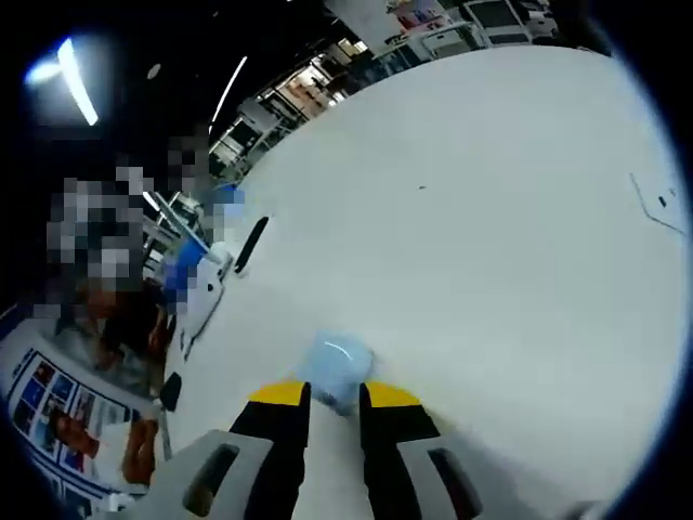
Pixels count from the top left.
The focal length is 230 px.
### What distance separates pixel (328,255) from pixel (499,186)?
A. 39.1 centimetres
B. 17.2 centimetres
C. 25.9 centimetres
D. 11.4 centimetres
B. 17.2 centimetres

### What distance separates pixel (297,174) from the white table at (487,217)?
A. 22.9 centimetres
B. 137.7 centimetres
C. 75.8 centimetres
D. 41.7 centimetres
D. 41.7 centimetres

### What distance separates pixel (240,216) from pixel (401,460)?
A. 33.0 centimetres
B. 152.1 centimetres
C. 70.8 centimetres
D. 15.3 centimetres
C. 70.8 centimetres

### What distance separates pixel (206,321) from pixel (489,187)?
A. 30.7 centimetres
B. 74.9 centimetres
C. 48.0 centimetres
C. 48.0 centimetres

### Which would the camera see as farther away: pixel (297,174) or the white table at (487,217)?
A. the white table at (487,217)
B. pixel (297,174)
B. pixel (297,174)

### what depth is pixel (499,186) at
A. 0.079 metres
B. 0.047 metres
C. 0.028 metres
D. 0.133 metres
D. 0.133 metres

